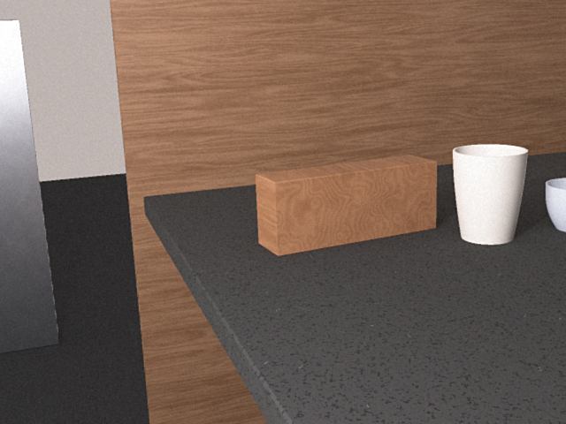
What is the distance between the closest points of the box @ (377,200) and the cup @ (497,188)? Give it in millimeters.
25 millimetres
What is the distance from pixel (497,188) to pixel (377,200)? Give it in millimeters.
131 millimetres
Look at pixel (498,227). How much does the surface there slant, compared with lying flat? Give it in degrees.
81°
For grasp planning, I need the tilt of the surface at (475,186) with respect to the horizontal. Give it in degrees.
84°
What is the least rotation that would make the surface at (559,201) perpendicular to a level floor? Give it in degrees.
5°
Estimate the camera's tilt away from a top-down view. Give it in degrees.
76°
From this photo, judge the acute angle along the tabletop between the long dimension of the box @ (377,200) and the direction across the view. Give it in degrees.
24°
